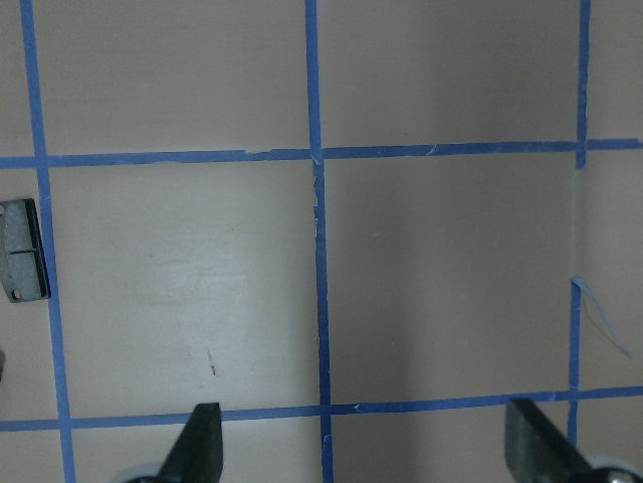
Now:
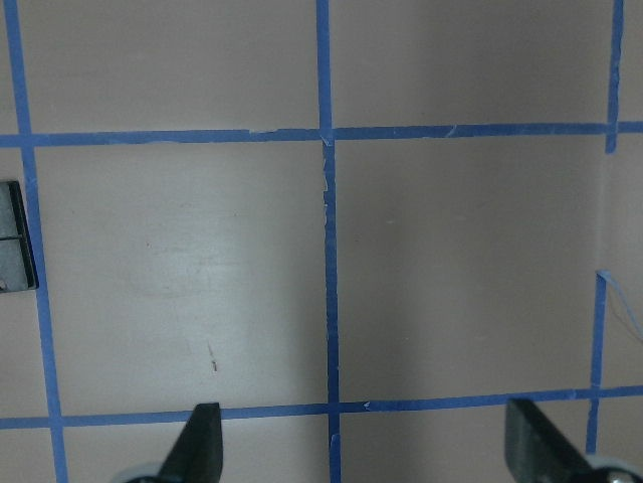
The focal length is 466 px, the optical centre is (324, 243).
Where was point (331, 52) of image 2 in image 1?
[319, 79]
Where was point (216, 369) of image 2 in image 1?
[215, 373]
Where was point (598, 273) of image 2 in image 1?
[572, 281]
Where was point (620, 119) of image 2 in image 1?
[588, 137]
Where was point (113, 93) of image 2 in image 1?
[120, 118]
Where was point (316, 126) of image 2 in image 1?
[307, 146]
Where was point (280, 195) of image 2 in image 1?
[274, 210]
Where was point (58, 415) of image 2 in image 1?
[67, 417]
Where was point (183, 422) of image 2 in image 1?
[183, 423]
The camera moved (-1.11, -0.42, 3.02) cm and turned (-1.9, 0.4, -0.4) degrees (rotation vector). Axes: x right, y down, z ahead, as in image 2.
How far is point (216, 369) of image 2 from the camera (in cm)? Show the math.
Match in image 1: (215, 373)
Lens distortion: small
With the camera's turn undone = (215, 373) rotated by (1.9, -0.4, 0.4) degrees = (212, 356)
Disparity in y = 356 - 369 = -13 px
Pixels from centre = 356 - 243 = 113 px
Depth = (focal length × move down - pixels from centre × move ahead) / disparity = (466 × (-0.42) - 113 × 3.02) / (-13) = (-195.72 - 341.26) / (-13) = -536.98 / (-13) = 41.3 cm
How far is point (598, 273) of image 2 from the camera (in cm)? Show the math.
Match in image 1: (572, 281)
Lens distortion: small
With the camera's turn undone = (572, 281) rotated by (1.9, -0.4, 0.4) degrees = (567, 267)
Disparity in x = 567 - 598 = -31 px
Pixels from centre = 567 - 324 = 243 px
Depth = (focal length × move right - pixels from centre × move ahead) / disparity = (466 × (-1.11) - 243 × 3.02) / (-31) = (-517.26 - 733.86) / (-31) = -1251.12 / (-31) = 40.4 cm
